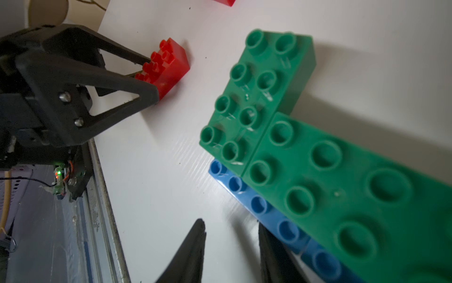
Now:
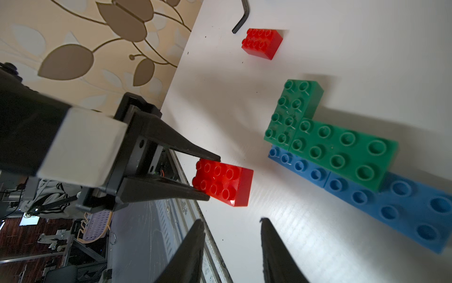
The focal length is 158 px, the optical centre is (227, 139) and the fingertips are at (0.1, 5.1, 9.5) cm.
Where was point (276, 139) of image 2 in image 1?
[220, 151]
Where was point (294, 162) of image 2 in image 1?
[252, 194]
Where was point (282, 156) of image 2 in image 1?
[230, 178]
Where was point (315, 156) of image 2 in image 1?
[298, 212]
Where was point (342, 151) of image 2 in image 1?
[366, 211]
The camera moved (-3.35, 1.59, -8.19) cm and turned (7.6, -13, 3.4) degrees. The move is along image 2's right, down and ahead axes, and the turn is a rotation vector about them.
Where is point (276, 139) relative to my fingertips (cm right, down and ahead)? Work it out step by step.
Same point in image 1: (220, 151)
Lens distortion: small
Without the rotation = (220, 151) rotated by (-7.6, 13, -3.4) degrees = (258, 172)
Shift in y = 172 − 139 = 33 px
Pixels from centre = 172 − 139 = 33 px
Depth = (focal length × move down − pixels from centre × move ahead) / shift = (158 × 1.59 − 33 × (-8.19)) / 33 = (251.22 − (-270.27)) / 33 = 521.49 / 33 = 15.8 cm
Right of the camera = (x − centre x) × depth / focal length = (276 − 227) × 15.8 / 158 = 4.9 cm
Down from the camera = (y − centre y) × depth / focal length = (139 − 139) × 15.8 / 158 = 0.0 cm
From the fingertips = (right, down, depth) − fingertips = (4.9, 0.0, 15.8) − (0.1, 5.1, 9.5) = (4.8, -5.1, 6.3) cm
Between the fingers? no
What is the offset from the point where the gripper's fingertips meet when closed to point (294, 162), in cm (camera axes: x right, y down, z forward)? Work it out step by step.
Same point in image 1: (252, 194)
Lens distortion: small
Without the rotation = (252, 194) rotated by (-7.6, 13, -3.4) degrees = (298, 221)
Shift in y = 221 − 162 = 59 px
Pixels from centre = 221 − 139 = 82 px
Depth = (focal length × move down − pixels from centre × move ahead) / shift = (158 × 1.59 − 82 × (-8.19)) / 59 = (251.22 − (-671.58)) / 59 = 922.8 / 59 = 15.6 cm
Right of the camera ≈ 6.6 cm
Down from the camera ≈ 2.1 cm
From the fingertips = (right, down, depth) − fingertips = (6.6, 2.1, 15.6) − (0.1, 5.1, 9.5) = (6.5, -3.0, 6.1) cm
Between the fingers? no
